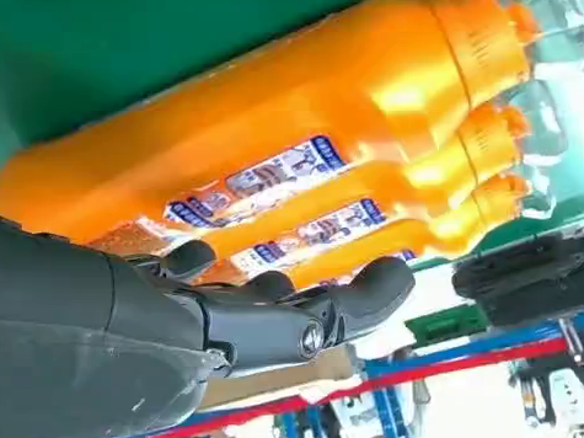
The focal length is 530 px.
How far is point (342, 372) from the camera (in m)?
0.802
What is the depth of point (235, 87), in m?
0.233
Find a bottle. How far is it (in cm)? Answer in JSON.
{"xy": [359, 91], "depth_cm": 21.9}
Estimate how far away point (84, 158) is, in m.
0.250
